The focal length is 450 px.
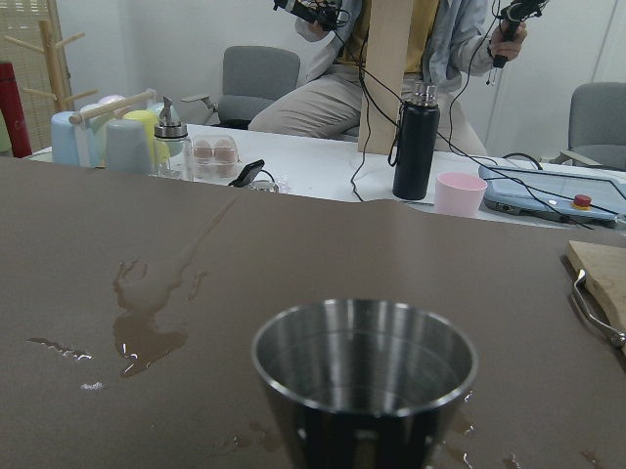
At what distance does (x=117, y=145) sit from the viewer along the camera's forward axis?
2.380 feet

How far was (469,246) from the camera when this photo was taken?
21.38 inches

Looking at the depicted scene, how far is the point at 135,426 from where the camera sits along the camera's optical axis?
0.965 ft

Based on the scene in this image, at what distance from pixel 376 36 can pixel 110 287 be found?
91.9 centimetres

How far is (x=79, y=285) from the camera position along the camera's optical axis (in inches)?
16.88

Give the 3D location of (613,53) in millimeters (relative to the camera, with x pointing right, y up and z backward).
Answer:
(1430, 877, -2152)

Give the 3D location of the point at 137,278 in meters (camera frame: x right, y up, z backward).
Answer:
(-0.172, -0.041, -0.444)

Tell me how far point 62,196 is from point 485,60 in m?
1.213

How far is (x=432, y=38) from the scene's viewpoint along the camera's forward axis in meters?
1.488

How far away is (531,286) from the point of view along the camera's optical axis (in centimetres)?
47.1

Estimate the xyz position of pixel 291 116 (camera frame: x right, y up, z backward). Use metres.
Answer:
(-0.067, 0.376, -1.419)

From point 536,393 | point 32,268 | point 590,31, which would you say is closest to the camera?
point 536,393

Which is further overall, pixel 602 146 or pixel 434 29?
pixel 602 146

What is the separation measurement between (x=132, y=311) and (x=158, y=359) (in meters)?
0.070

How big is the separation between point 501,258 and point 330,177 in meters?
0.567

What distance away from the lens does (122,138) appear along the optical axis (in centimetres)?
72.2

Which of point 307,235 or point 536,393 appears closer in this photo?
point 536,393

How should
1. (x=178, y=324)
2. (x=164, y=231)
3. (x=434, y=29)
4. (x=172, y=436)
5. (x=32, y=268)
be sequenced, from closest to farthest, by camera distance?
1. (x=172, y=436)
2. (x=178, y=324)
3. (x=32, y=268)
4. (x=164, y=231)
5. (x=434, y=29)

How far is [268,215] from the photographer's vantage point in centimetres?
59.0

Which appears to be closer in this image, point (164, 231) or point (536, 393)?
point (536, 393)

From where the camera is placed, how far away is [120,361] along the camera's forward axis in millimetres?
346

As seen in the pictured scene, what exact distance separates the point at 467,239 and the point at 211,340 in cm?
34.0

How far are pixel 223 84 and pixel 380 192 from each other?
173.0 centimetres
